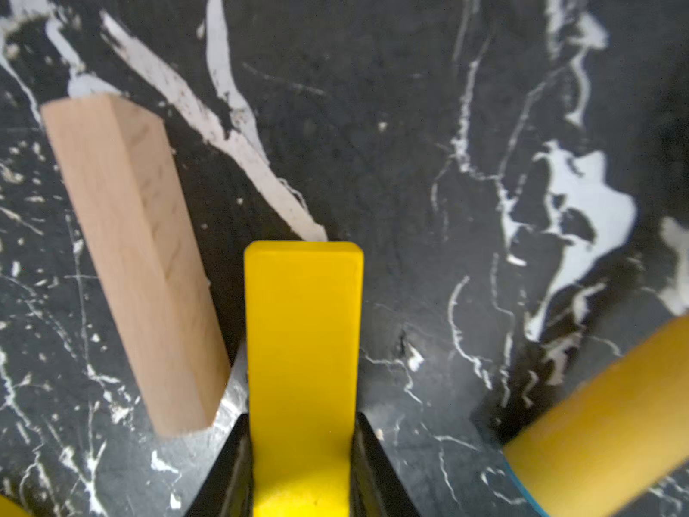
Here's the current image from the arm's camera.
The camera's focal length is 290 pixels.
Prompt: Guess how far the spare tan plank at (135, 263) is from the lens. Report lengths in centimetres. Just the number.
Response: 5.7

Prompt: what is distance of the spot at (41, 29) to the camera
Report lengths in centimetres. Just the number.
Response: 6.6

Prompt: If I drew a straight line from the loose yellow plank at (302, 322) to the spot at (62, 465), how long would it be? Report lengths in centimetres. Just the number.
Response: 11.0

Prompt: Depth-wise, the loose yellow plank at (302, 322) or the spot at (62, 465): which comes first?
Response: loose yellow plank at (302, 322)

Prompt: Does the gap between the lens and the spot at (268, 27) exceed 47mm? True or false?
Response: true

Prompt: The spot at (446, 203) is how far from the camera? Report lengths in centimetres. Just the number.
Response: 9.3

